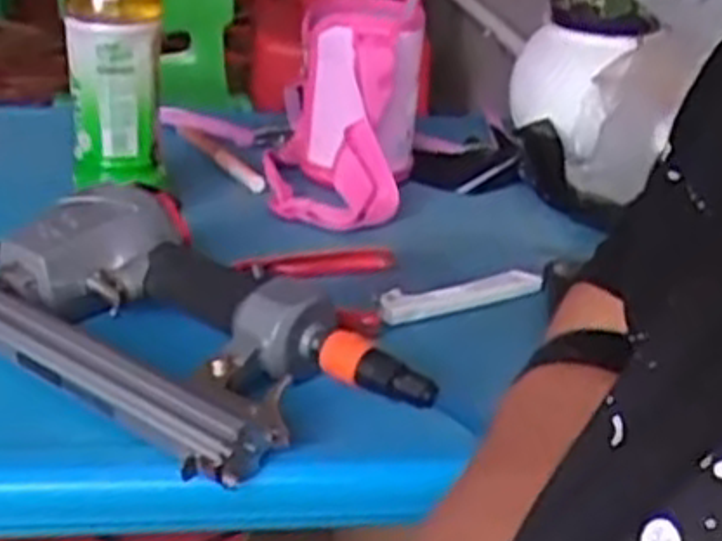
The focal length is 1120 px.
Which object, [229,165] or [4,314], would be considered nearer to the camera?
[4,314]

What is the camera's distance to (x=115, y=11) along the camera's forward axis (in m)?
0.780

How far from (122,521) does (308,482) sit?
91 millimetres

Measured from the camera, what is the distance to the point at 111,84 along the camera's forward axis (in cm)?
76.5

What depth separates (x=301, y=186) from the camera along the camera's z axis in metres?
0.868

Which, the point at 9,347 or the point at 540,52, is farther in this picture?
the point at 540,52

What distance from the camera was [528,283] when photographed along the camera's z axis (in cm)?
73.8

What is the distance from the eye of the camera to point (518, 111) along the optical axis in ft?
3.157

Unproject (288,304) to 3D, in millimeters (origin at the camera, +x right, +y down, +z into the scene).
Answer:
(-38, 18, 595)

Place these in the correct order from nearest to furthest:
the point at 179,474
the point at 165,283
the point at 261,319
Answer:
the point at 179,474 → the point at 261,319 → the point at 165,283

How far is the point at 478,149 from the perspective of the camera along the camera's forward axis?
969 millimetres

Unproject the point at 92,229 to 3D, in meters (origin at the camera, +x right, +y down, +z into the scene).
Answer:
(-0.156, -0.024, 0.655)

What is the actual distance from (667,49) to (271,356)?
1.426 feet

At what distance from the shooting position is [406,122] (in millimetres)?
889

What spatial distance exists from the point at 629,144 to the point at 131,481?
467mm

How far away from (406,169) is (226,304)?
0.923 feet

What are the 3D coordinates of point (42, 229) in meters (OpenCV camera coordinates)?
(-0.186, -0.024, 0.655)

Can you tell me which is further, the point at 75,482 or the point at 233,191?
the point at 233,191

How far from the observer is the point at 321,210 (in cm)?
83.0

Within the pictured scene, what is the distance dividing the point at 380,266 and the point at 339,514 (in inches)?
9.24

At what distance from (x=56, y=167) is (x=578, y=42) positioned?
0.530 m

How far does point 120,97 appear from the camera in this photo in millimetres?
768

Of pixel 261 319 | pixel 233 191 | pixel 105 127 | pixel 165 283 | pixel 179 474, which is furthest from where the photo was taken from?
pixel 233 191
